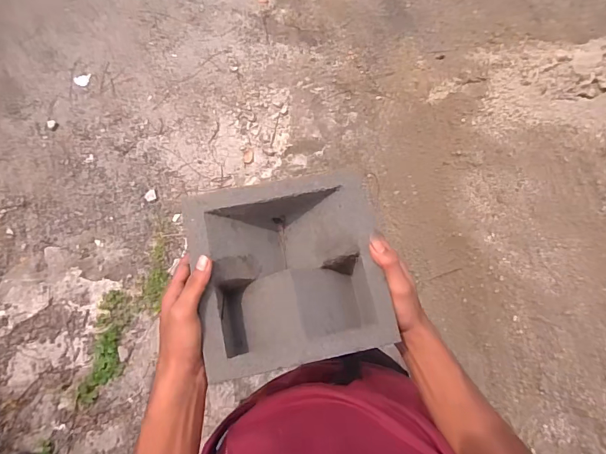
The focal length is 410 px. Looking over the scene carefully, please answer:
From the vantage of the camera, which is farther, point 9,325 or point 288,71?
point 288,71

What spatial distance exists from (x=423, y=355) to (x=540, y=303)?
960 millimetres

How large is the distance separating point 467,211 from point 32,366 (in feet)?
5.41

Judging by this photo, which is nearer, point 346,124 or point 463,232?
point 463,232

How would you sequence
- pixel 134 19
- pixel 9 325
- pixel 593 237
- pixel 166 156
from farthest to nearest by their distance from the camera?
pixel 134 19, pixel 166 156, pixel 9 325, pixel 593 237

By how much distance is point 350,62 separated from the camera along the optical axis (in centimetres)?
203.2

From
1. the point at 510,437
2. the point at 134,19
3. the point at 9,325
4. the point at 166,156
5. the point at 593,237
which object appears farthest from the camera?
the point at 134,19

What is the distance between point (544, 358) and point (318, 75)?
5.026ft

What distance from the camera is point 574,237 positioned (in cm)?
131.4

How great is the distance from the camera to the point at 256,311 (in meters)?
0.46

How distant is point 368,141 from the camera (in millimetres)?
1793

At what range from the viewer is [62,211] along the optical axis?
5.899 feet

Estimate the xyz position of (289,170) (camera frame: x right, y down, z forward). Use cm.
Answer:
(-5.7, -24.9, 178.8)

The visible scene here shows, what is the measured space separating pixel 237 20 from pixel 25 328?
5.760 ft

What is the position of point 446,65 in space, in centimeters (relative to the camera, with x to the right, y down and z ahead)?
(67.3, -75.6, 190.3)

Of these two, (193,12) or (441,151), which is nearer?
(441,151)

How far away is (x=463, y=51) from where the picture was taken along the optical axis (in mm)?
1939

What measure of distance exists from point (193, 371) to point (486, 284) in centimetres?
113.8

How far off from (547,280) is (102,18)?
2.43 metres

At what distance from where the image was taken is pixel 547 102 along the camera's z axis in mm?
1602

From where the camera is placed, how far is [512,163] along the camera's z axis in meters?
1.51

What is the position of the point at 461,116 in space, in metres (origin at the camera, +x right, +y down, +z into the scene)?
(0.660, -0.459, 1.686)

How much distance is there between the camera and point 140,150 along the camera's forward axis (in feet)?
6.27
